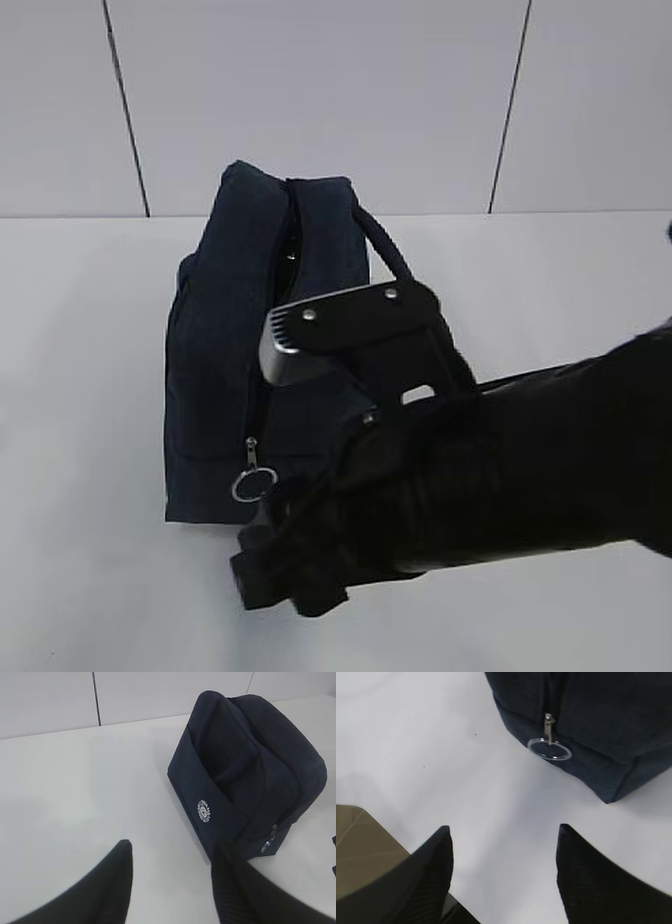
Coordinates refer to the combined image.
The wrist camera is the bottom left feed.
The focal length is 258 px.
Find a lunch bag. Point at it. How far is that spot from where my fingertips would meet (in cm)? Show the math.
Where the fingertips would meet: at (172, 857), depth ≈ 12.0 cm
Lunch bag: at (246, 772), depth ≈ 32.1 cm
Ahead = object depth - fingertip depth = 32.1 - 12.0 = 20.1 cm
Right of the fingertips ≈ 9.6 cm
Down from the fingertips ≈ -5.3 cm
Total distance = √(ahead² + right² + down²) = √(20.1² + 9.6² + (-5.3)²) = 22.9 cm
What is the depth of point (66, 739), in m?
0.57
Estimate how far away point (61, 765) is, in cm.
51.4
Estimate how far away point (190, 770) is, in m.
0.43
